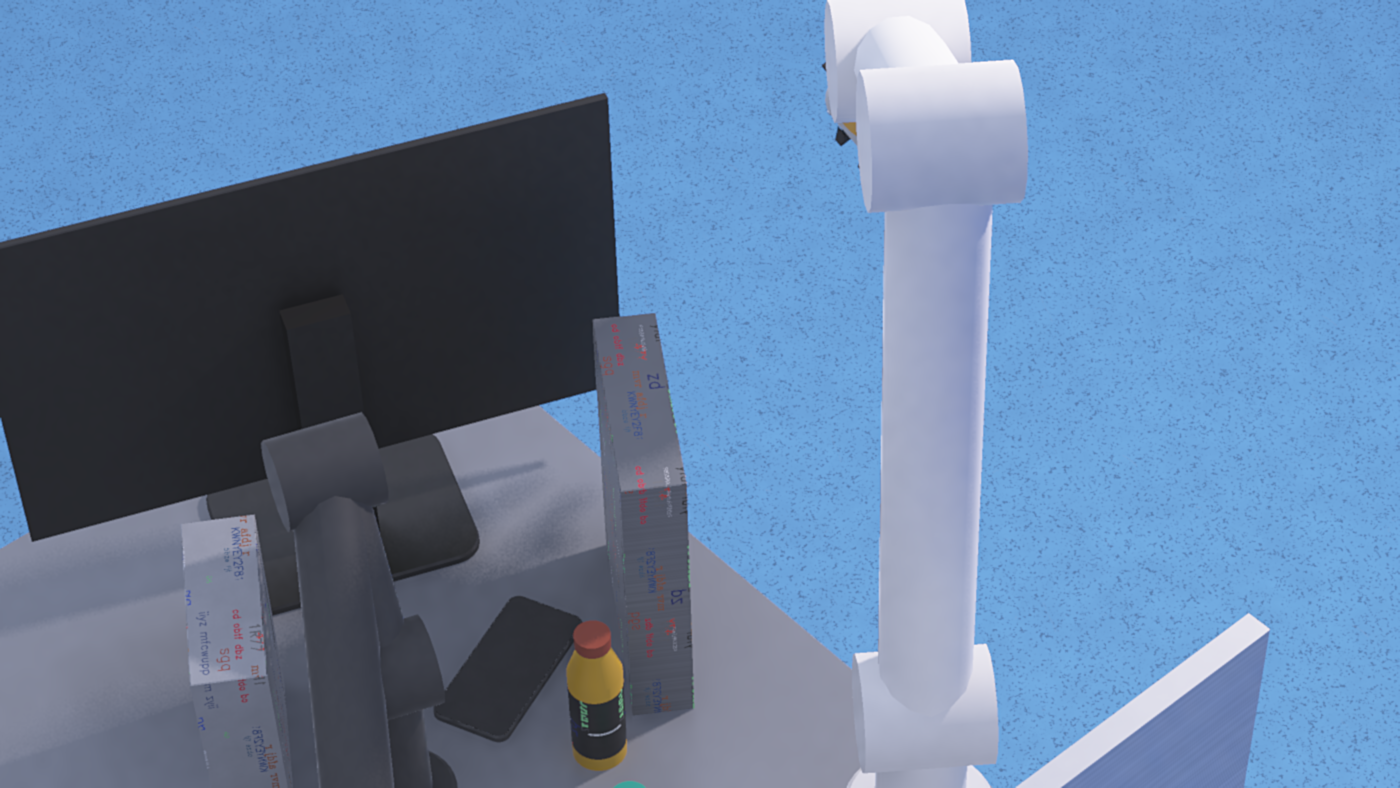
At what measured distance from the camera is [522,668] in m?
2.718

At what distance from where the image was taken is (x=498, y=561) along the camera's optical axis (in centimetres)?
281.7

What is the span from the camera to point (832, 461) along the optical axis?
4053 millimetres

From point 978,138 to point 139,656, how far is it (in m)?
1.024

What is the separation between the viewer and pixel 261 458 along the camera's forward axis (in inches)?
108.47

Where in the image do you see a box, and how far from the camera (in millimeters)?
(644,512), 2512 millimeters

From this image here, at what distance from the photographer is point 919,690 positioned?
2.422 meters

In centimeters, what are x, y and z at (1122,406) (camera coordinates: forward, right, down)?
(411.2, 54.8, 1.6)

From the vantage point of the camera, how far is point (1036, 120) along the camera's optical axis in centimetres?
451.8

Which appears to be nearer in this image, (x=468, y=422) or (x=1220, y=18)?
(x=468, y=422)

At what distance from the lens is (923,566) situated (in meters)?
2.336

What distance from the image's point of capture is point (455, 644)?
2749 mm

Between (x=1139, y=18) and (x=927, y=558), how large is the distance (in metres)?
2.488

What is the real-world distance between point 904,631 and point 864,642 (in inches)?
57.37

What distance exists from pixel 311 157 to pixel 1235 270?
130.3cm

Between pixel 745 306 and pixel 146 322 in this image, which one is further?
pixel 745 306

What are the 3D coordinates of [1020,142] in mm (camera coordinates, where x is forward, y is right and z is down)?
(2082, 211, -165)

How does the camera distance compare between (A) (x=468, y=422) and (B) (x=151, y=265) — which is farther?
(A) (x=468, y=422)

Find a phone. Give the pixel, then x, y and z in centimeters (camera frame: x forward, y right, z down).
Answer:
(508, 669), at (271.8, -16.4, 23.6)
